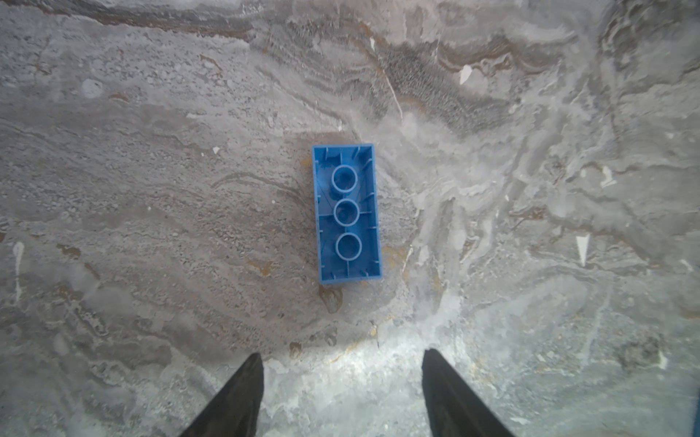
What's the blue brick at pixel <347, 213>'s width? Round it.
Approx. 3 cm.
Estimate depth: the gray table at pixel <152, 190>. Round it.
Approx. 13 cm.
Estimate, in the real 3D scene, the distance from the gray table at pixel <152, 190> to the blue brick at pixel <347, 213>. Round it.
Approx. 11 cm.
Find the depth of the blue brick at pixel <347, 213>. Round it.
Approx. 13 cm.
